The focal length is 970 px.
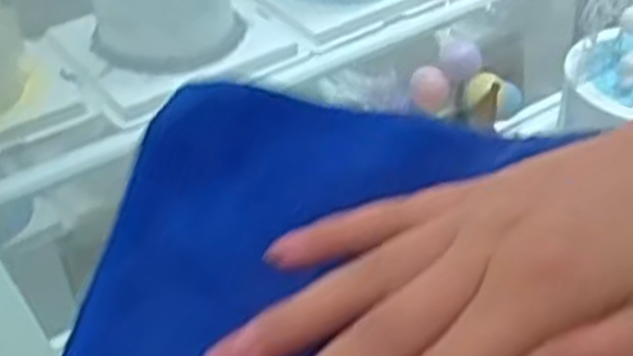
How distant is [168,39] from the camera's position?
3.543 ft

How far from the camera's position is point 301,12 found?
1161 millimetres

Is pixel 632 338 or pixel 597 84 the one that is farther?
pixel 597 84

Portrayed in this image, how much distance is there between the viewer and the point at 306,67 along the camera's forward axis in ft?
3.590

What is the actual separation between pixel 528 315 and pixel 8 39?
90.5 centimetres

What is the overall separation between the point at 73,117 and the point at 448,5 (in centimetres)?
45.8

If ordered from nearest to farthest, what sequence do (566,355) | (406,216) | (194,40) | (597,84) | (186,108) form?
(566,355) → (406,216) → (186,108) → (597,84) → (194,40)

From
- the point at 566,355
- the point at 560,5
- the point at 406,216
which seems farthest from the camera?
the point at 560,5

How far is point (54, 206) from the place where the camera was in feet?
4.329

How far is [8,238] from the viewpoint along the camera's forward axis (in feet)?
4.193

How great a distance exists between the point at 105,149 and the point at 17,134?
0.095 meters

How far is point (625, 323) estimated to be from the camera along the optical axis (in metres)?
0.218

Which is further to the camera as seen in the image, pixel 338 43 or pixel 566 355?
pixel 338 43

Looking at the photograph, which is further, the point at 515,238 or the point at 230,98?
the point at 230,98

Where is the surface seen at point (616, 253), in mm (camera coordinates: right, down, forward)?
(70, 18, 219)

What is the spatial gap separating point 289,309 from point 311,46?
878mm

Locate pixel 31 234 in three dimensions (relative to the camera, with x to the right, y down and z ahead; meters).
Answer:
(-0.367, 0.073, 1.295)

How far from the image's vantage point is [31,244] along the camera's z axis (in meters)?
1.298

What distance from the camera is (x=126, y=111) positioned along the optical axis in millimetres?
1040

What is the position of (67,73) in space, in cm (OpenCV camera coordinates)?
(-27.7, -11.7, 111.4)

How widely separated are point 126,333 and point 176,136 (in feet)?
0.237

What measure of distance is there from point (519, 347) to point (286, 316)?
0.198ft

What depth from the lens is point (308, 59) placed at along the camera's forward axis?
1095 millimetres
